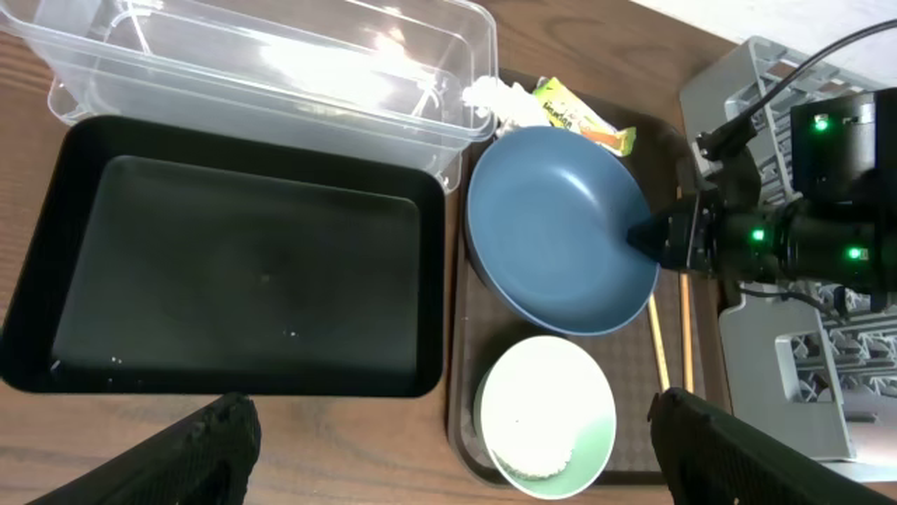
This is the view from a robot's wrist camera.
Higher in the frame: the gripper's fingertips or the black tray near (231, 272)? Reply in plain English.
In the frame, the black tray near (231, 272) appears higher than the gripper's fingertips.

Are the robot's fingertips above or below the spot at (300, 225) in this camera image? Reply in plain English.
The robot's fingertips appear below the spot at (300, 225) in the camera image.

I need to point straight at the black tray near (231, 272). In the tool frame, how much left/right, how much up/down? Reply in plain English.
Shift 16.9 centimeters to the left and 9.5 centimeters down.

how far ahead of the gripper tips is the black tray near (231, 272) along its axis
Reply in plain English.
Around 23.5 centimeters to go.

